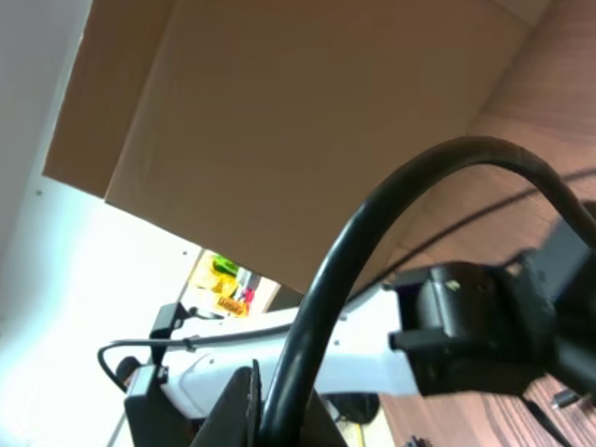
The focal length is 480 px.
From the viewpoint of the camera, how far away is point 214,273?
2.619 m

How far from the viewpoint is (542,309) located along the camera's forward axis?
28.4cm

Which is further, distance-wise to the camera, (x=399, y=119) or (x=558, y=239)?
(x=399, y=119)

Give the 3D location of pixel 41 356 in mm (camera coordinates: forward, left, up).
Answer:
(2652, 1474, -766)

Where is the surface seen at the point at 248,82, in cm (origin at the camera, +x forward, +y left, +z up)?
(88.2, 9.4, 26.3)

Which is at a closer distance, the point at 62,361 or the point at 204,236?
the point at 204,236

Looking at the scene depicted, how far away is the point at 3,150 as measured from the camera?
206.0 centimetres

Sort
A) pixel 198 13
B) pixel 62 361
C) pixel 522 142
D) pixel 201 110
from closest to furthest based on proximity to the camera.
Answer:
1. pixel 522 142
2. pixel 198 13
3. pixel 201 110
4. pixel 62 361

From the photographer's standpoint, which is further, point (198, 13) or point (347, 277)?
point (198, 13)

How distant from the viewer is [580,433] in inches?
19.33

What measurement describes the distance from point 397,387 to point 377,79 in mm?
698

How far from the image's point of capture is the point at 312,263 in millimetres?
1040

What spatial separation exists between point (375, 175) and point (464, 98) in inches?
8.63

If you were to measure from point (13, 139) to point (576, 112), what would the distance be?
7.072 feet

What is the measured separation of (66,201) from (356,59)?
183.6cm

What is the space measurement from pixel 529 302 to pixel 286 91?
0.685m

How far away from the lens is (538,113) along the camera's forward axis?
76.6 centimetres

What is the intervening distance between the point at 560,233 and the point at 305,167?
0.697m

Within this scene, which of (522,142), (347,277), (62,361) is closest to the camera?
(347,277)

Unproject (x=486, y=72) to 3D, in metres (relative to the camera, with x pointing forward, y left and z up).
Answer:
(0.899, -0.352, 0.282)

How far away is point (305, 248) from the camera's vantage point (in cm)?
102.5

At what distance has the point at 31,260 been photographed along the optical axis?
2365 mm

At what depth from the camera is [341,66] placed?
0.880m
